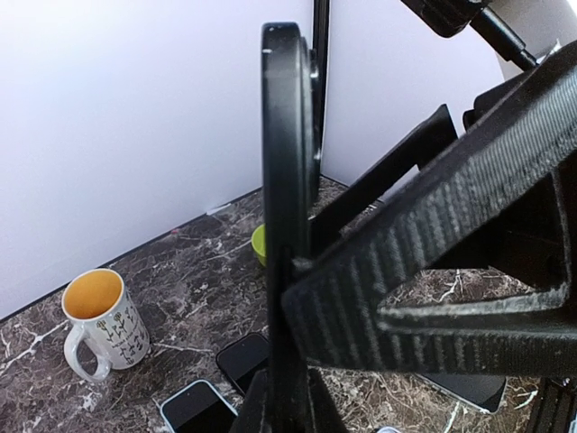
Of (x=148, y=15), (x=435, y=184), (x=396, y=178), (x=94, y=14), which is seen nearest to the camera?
(x=435, y=184)

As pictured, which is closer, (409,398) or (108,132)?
(409,398)

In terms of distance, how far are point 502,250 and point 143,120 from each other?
56.5cm

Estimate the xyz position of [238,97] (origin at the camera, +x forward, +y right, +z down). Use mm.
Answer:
(640, -93, -262)

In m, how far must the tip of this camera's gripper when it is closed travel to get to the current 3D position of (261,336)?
0.330

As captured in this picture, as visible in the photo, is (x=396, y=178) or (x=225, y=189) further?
(x=225, y=189)

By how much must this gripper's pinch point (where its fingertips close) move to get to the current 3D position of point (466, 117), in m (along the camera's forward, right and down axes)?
(0.025, 0.081, -0.099)

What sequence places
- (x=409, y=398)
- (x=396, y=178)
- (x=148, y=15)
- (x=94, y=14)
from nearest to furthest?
(x=396, y=178) → (x=409, y=398) → (x=94, y=14) → (x=148, y=15)

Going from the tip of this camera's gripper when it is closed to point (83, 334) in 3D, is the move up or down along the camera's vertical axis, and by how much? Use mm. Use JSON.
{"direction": "down", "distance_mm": 78}

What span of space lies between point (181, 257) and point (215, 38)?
17.08 inches

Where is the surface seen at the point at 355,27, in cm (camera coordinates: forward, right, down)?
(64.5, 18.2, -46.5)

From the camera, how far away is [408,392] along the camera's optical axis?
0.335m

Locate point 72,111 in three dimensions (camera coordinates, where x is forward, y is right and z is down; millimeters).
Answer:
(405, -340, -173)

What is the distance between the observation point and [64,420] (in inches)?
10.81

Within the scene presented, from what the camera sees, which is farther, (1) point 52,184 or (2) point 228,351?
(1) point 52,184

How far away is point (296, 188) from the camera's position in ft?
0.172

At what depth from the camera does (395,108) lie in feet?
2.201

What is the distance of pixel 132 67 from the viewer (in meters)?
0.448

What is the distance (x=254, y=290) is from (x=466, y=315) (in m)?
0.462

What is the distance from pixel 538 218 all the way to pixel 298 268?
8.6 centimetres

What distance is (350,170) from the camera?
84.6 cm

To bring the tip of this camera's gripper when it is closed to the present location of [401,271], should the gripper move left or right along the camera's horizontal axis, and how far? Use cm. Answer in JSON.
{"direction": "right", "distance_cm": 1.6}

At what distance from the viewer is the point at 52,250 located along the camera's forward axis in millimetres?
460

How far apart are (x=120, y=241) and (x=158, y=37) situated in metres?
0.397

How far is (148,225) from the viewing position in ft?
1.978

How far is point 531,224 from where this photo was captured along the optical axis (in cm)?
8.3

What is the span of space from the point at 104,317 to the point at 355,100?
0.721 metres
